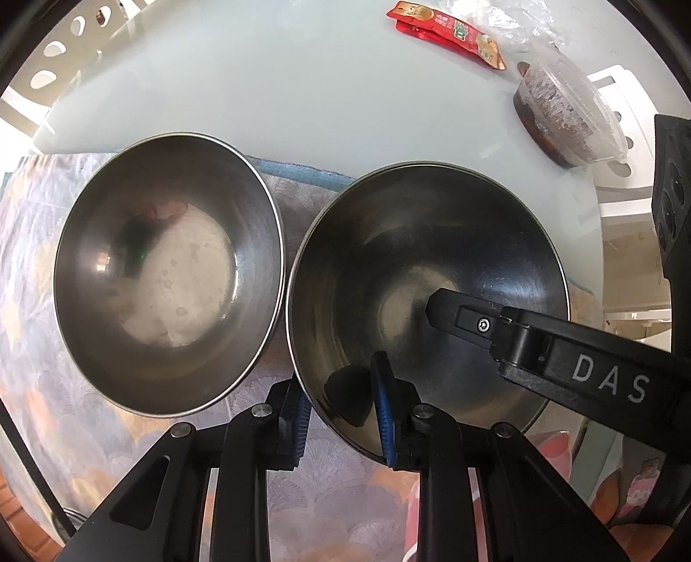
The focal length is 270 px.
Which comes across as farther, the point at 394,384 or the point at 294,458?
the point at 394,384

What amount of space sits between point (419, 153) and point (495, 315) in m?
0.14

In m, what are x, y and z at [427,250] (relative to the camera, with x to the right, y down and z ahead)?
(0.047, -0.018, 0.152)

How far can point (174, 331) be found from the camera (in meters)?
0.14

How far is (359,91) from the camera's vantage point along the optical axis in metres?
0.18

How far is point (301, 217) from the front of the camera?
0.17m

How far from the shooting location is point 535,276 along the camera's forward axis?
0.13 metres

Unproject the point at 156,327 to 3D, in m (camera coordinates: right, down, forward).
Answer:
(-0.120, 0.028, 0.143)

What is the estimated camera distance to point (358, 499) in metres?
0.15

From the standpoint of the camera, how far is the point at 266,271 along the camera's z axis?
0.14m

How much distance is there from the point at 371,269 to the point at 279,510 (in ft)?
0.60

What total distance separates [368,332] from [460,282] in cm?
6.2

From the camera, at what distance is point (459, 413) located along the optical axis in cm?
12.9

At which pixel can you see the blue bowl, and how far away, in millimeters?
(428, 282), 156 millimeters

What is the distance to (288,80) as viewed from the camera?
176 millimetres

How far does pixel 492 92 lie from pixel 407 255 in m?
0.24

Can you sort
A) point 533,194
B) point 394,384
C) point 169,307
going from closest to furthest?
point 394,384 < point 169,307 < point 533,194

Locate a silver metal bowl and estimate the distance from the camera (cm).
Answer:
[168, 269], 14.3 cm

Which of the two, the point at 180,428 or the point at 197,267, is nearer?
the point at 180,428
